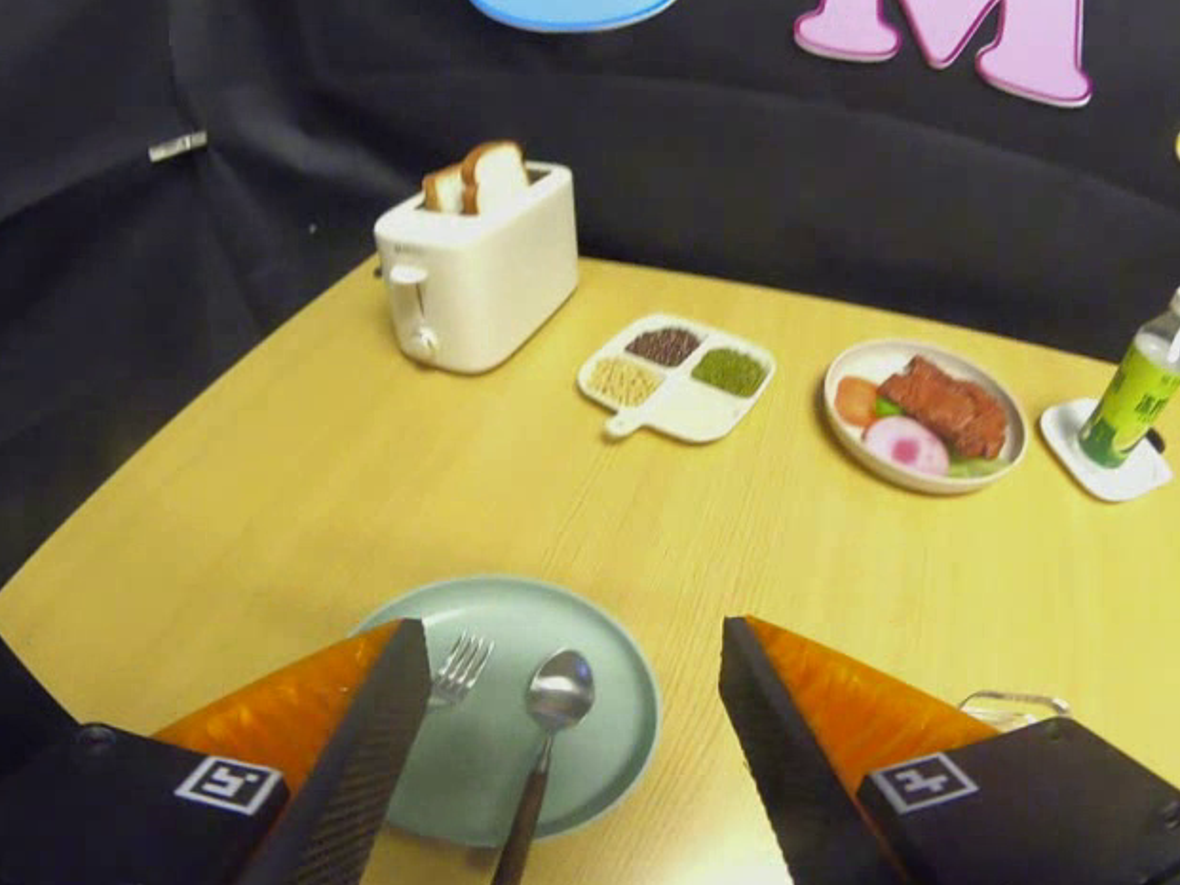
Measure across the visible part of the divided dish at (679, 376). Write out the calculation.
Actual size ≈ 17.8 cm
Edges: (580, 373), (766, 383)
Apparent size = √((766 - 580)² + (383 - 373)²) = 186 px
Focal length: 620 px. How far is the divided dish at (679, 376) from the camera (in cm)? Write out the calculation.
Depth = focal length × actual size / apparent size = 620 × 17.8 / 186 = 59.3 cm
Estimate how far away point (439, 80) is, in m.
0.723
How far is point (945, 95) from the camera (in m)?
0.548
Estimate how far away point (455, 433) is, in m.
0.545
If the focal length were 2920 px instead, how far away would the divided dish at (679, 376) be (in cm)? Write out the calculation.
Depth = focal length × actual size / apparent size = 2920 × 17.8 / 186 = 279.4 cm
